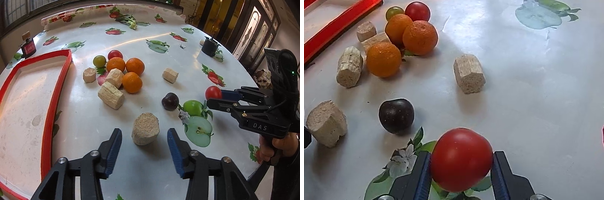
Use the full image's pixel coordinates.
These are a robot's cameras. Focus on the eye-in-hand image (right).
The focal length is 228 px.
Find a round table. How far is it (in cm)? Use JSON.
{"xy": [546, 73], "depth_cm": 20.2}
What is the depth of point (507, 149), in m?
0.161
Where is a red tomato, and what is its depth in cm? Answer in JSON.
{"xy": [461, 159], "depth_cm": 10.3}
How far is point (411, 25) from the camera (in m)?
0.222
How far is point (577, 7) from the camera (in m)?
0.275
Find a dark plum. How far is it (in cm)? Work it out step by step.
Position in the image: (397, 115)
Opposite edges: (394, 99), (399, 134)
Apparent span = sqrt((399 - 394)^2 + (134 - 99)^2) = 35 px
Physical span: about 2.7 cm
Depth = focal length * physical span / apparent span = 228 * 2.7 / 35 = 17.6 cm
